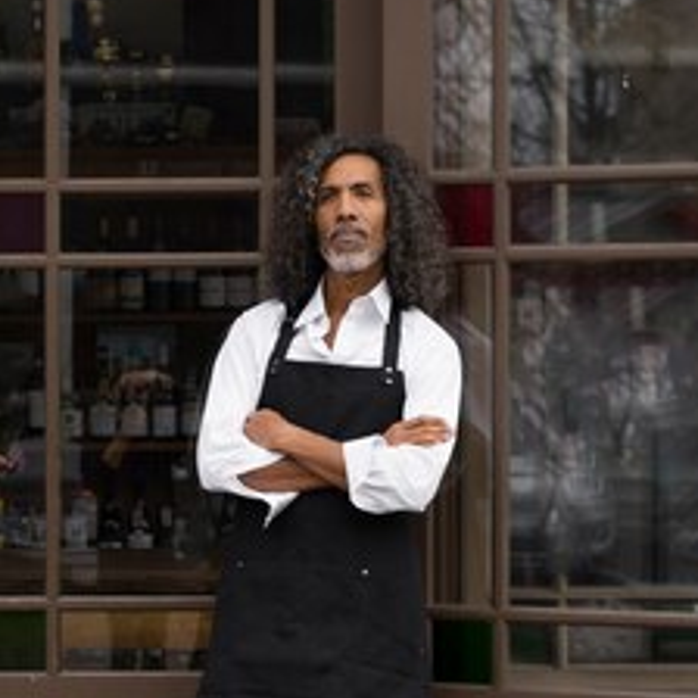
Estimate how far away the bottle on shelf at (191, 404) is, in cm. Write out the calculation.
Edges: (193, 376), (185, 439)
Real size ≈ 14.4 cm
Size in the image = sqrt((193 - 185)^2 + (439 - 376)^2) = 64 px
Focal length ≈ 2290 px
Depth = focal length * real size / size in the image = 2290 * 14.4 / 64 = 515.2 cm
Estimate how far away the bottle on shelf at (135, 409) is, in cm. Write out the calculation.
Edges: (137, 371), (133, 439)
Real size ≈ 15.5 cm
Size in the image = sqrt((137 - 133)^2 + (439 - 371)^2) = 68 px
Depth = focal length * real size / size in the image = 2290 * 15.5 / 68 = 522.0 cm
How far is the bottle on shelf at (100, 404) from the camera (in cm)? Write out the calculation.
Edges: (107, 367), (100, 441)
Real size ≈ 16.6 cm
Size in the image = sqrt((107 - 100)^2 + (441 - 367)^2) = 74 px
Depth = focal length * real size / size in the image = 2290 * 16.6 / 74 = 513.7 cm
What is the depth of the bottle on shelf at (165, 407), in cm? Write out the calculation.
Edges: (165, 384), (165, 438)
Real size ≈ 12.1 cm
Size in the image = 438 - 384 = 54 px
Depth = focal length * real size / size in the image = 2290 * 12.1 / 54 = 513.1 cm
